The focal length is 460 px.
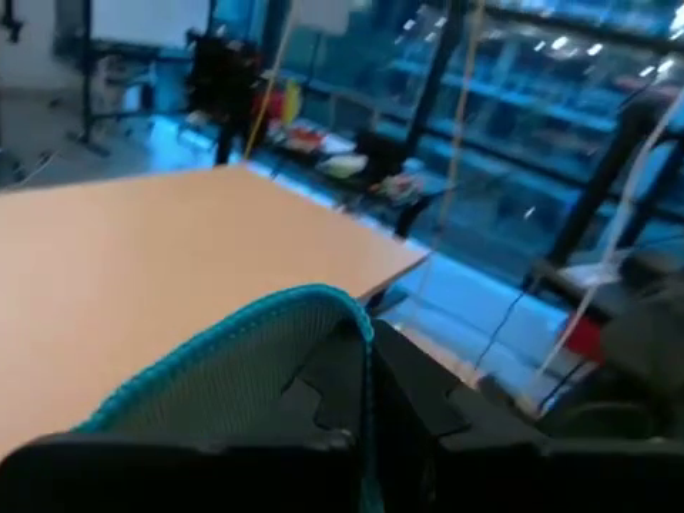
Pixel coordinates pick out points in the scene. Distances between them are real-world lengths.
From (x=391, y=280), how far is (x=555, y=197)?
2.585m

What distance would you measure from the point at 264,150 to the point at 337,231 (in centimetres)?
129.2

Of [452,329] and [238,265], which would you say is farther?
[452,329]

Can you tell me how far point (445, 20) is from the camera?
3409 mm

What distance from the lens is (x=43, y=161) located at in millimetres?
2981

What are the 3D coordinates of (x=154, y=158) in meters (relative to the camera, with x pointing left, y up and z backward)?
(1.480, 0.769, -3.532)

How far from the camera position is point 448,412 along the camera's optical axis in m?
0.065

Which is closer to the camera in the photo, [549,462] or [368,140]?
[549,462]

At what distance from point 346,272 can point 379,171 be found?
142.0 centimetres

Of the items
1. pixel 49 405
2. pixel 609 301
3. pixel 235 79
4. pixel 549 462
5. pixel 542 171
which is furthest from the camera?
pixel 542 171

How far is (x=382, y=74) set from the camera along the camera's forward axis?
12.119 feet

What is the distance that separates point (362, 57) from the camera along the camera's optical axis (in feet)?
12.223

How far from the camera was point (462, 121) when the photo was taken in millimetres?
3513

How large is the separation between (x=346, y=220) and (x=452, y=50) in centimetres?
258.6

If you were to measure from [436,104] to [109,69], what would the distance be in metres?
2.601

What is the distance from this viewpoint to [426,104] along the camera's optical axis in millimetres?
3617

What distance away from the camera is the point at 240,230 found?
3.779ft

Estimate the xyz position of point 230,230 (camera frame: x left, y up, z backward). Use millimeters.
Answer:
(281, 66, -1136)

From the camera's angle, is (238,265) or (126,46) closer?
(238,265)

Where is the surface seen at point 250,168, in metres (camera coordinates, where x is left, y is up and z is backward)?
(0.322, 0.304, -1.586)

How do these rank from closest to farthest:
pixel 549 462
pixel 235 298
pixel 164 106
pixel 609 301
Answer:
1. pixel 549 462
2. pixel 235 298
3. pixel 609 301
4. pixel 164 106

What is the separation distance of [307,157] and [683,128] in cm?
160.5

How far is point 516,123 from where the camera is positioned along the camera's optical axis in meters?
3.361
